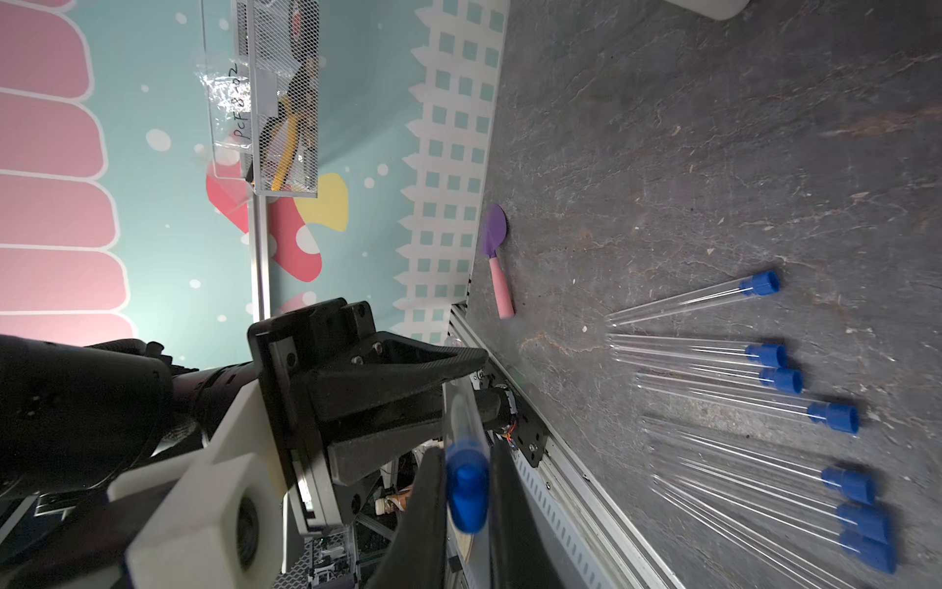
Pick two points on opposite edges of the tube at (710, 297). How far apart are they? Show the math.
Physical size ≈ 15.6 cm
Edge pixels: (608, 323), (778, 280)
Apparent size = √((778 − 608)² + (323 − 280)²) = 175 px
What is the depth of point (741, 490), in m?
0.263
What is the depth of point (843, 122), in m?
0.212
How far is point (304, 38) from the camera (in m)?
0.456
